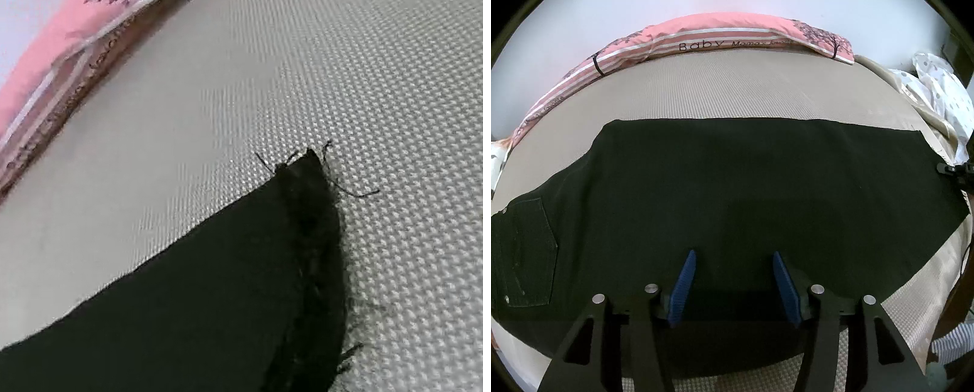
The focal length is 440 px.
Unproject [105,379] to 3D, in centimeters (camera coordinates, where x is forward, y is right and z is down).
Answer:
(18.2, -6.4, 8.1)

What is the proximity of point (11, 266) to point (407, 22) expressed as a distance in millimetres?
422

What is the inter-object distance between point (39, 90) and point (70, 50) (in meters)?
0.07

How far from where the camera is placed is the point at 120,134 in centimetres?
32.7

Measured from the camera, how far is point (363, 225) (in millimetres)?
128

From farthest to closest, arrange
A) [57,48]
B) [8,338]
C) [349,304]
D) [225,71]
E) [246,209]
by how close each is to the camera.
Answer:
1. [57,48]
2. [8,338]
3. [225,71]
4. [246,209]
5. [349,304]

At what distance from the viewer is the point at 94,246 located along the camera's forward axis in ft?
0.87

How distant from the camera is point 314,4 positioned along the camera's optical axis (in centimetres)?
22.2

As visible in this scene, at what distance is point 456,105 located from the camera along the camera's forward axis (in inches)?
4.98

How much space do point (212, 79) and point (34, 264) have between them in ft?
0.74

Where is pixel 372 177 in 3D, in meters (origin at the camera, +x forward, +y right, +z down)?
(0.135, 0.041, -0.007)

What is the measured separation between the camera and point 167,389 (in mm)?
149

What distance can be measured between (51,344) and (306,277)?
0.632 feet

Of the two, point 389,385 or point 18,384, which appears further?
point 18,384

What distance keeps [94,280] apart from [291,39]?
0.557 feet

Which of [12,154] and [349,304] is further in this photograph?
[12,154]

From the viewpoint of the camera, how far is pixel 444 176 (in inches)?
4.60

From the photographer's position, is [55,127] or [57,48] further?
[55,127]

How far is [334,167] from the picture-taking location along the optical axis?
14.9 centimetres

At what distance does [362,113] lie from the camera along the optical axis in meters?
0.15

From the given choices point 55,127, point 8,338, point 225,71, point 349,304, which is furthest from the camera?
point 55,127

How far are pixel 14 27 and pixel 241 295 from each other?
625 millimetres

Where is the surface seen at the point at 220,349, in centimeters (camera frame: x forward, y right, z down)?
(13.9, -0.7, 5.1)
